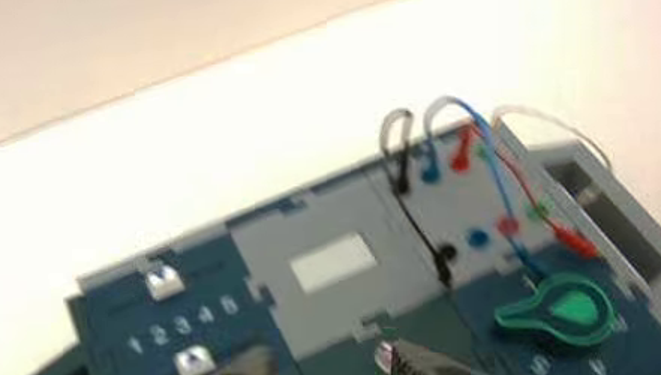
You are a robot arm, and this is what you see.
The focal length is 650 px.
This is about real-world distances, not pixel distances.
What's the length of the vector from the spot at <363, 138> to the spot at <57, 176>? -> It's about 24.8 centimetres.
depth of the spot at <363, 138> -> Somewhere near 54.0 centimetres.
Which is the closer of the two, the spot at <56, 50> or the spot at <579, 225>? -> The spot at <579, 225> is closest.
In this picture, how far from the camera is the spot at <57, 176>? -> Its depth is about 51.2 centimetres.
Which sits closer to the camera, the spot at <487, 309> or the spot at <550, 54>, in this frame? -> The spot at <487, 309> is the nearer one.
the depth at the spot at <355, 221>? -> I'd say 42.3 centimetres.
